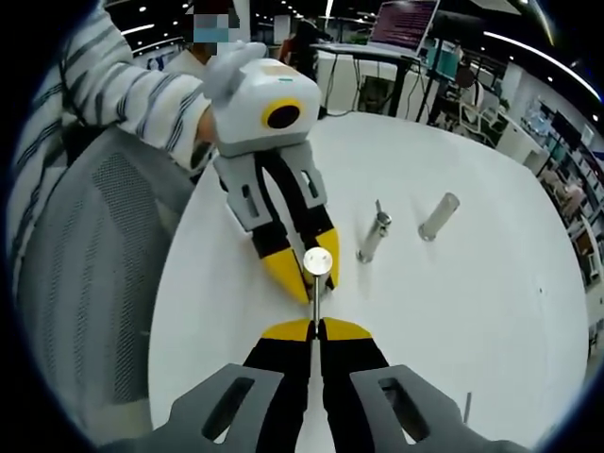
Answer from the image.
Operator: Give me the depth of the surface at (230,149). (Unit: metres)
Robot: 0.127 m
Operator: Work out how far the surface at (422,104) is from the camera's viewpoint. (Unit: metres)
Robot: 1.366 m
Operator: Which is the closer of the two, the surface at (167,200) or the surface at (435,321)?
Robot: the surface at (435,321)
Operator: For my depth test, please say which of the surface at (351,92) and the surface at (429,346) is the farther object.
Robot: the surface at (351,92)
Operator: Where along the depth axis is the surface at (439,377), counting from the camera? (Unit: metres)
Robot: 0.126 m
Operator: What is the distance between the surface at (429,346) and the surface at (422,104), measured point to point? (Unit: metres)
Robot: 1.984 m
